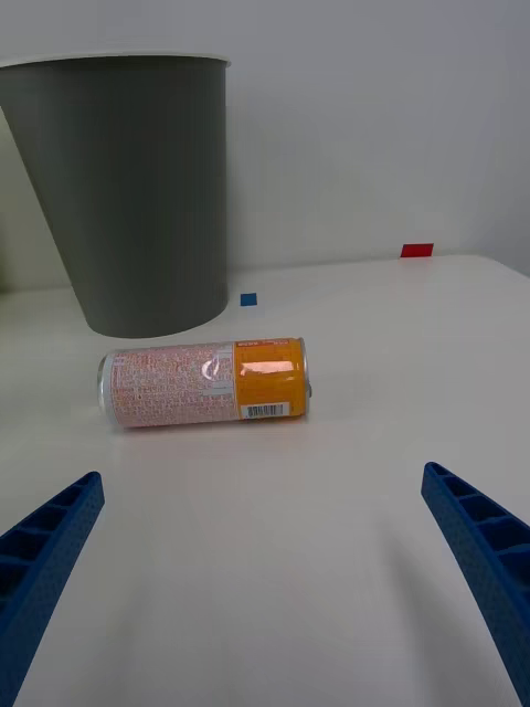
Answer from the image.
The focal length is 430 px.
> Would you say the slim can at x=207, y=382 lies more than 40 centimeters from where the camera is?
No.
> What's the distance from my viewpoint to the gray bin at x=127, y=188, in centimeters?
34.7 centimeters.
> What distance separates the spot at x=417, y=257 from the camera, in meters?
0.601 meters.
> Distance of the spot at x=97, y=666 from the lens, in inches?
6.6 inches.
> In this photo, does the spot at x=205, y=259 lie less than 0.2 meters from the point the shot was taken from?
No.
